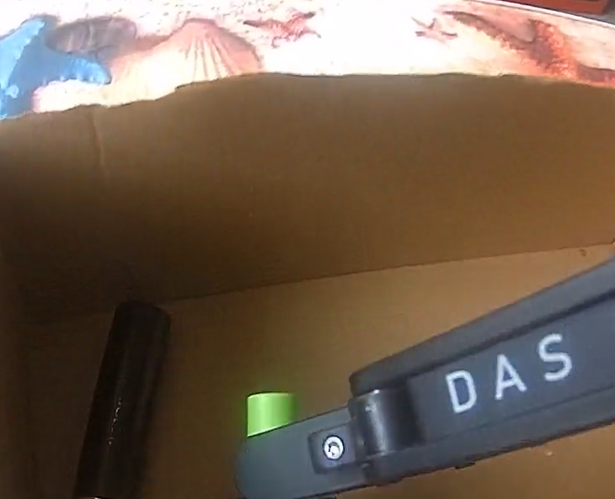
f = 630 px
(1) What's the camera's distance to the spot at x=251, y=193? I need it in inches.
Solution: Roughly 8.7 in
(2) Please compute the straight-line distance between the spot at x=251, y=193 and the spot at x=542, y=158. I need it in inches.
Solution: Roughly 4.8 in
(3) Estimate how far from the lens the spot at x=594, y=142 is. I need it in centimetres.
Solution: Roughly 24.5 cm
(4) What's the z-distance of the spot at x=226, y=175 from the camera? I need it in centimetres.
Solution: Roughly 20.9 cm
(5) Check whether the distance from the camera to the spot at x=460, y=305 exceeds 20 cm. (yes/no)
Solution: Yes
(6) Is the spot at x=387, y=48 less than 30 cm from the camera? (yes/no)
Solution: No
